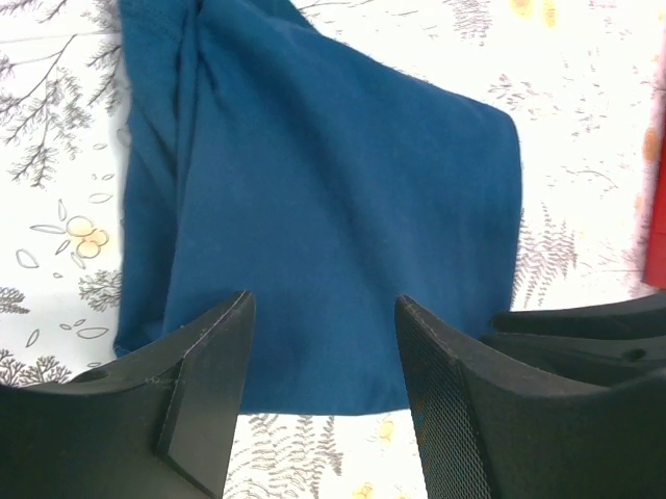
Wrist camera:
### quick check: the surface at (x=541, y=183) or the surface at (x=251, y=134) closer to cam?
The surface at (x=251, y=134).

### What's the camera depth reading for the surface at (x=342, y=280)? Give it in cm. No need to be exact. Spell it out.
Twenty centimetres.

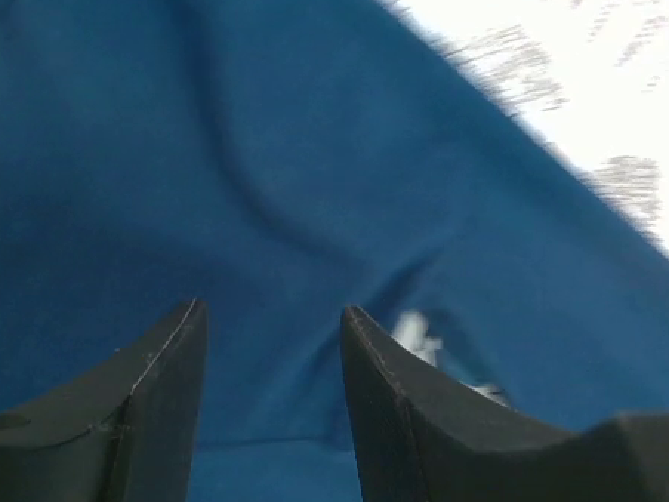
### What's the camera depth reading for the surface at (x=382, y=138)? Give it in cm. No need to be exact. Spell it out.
Twenty-two centimetres.

